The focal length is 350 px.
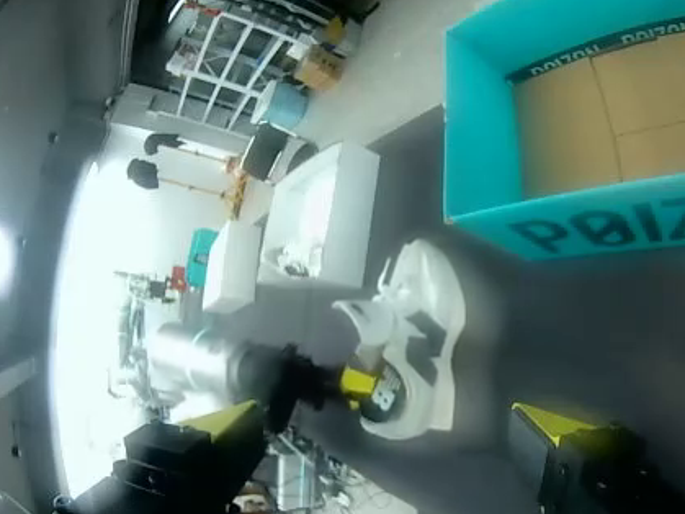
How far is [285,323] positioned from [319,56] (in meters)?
2.96

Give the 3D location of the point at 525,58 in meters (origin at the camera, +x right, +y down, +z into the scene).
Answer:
(0.245, -0.289, 0.379)

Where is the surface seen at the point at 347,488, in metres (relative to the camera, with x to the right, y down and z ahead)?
(-0.013, 1.384, 1.748)

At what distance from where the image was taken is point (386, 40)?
2.53m

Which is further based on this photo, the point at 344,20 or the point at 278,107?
the point at 278,107

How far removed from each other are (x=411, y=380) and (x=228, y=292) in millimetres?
997

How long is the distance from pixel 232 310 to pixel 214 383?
3.452ft

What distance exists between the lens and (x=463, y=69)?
1.213ft

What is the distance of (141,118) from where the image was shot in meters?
4.19

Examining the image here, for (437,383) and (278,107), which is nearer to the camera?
(437,383)

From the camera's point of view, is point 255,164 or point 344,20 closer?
point 255,164

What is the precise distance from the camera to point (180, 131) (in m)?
4.46

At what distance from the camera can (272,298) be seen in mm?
1110

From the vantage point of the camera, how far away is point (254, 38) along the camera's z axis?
144.44 inches

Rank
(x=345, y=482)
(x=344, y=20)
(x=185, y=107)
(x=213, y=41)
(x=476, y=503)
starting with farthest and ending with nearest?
(x=185, y=107) → (x=213, y=41) → (x=344, y=20) → (x=345, y=482) → (x=476, y=503)

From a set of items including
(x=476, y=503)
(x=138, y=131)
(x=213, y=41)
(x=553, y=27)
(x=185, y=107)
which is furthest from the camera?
(x=185, y=107)

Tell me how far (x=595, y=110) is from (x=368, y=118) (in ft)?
7.46

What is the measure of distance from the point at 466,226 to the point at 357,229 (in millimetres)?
378

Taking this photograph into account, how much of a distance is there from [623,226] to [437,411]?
1.108 feet

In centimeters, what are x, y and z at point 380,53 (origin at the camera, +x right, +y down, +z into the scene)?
(26.0, -173.0, 255.4)

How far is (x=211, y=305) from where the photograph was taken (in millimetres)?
1376

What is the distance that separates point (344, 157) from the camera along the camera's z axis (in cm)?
67.5

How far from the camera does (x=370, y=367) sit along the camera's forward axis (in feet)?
1.34
